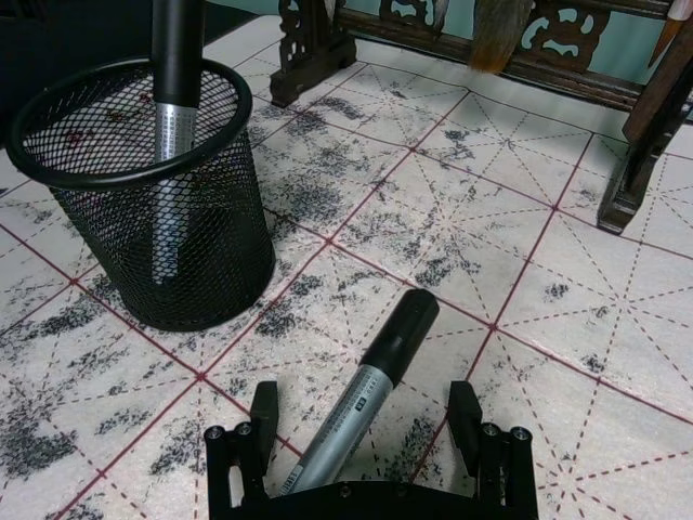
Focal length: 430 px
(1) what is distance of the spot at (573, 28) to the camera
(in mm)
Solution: About 236 mm.
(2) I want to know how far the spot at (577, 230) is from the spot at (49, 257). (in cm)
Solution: About 30.3 cm.
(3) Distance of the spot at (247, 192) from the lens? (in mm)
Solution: About 186 mm.
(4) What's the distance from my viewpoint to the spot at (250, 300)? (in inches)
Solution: About 8.5 in.
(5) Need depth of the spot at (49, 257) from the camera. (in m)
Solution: About 0.239 m.
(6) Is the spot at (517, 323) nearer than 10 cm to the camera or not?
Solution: No.
